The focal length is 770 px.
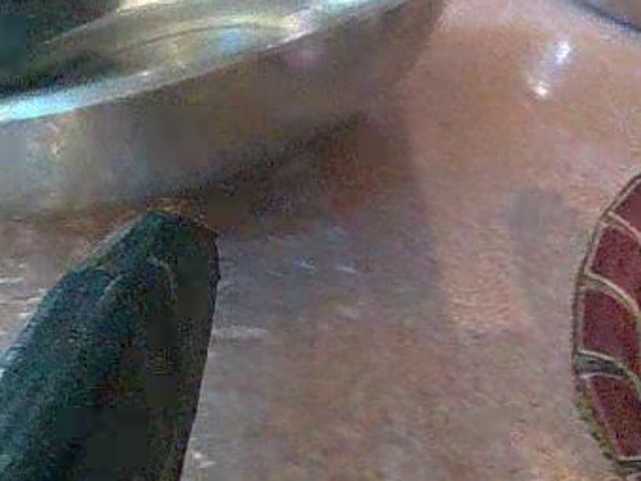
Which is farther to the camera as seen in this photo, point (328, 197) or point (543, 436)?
point (328, 197)

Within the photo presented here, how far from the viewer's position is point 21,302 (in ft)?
0.488

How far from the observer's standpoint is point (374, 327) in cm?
14.0

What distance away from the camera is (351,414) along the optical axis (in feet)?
0.414

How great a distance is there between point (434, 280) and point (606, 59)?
0.361 ft

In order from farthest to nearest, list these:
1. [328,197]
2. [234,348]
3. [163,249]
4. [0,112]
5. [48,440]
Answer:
[328,197]
[234,348]
[0,112]
[163,249]
[48,440]

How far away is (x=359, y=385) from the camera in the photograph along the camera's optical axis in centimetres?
13.0

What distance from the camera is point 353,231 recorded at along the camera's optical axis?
0.525ft

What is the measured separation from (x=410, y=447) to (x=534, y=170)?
8.1 cm

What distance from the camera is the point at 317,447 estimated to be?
0.400ft

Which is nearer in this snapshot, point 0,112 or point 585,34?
point 0,112

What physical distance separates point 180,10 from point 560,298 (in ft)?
0.467

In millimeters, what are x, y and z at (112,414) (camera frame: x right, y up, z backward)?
(-18, -15, -67)

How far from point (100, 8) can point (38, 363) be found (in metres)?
0.178

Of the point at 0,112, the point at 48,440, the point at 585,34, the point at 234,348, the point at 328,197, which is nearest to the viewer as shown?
the point at 48,440

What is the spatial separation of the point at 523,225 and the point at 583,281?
0.063ft

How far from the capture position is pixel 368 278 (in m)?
0.149

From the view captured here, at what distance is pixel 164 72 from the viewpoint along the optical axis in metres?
0.117

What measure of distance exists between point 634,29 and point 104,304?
0.210 meters

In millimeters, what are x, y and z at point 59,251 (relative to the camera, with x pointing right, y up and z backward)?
(-52, -2, -158)

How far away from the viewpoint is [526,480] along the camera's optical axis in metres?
0.116

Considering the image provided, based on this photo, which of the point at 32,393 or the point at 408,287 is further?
the point at 408,287

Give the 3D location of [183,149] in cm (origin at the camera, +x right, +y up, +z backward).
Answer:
(-2.3, 1.6, -13.1)
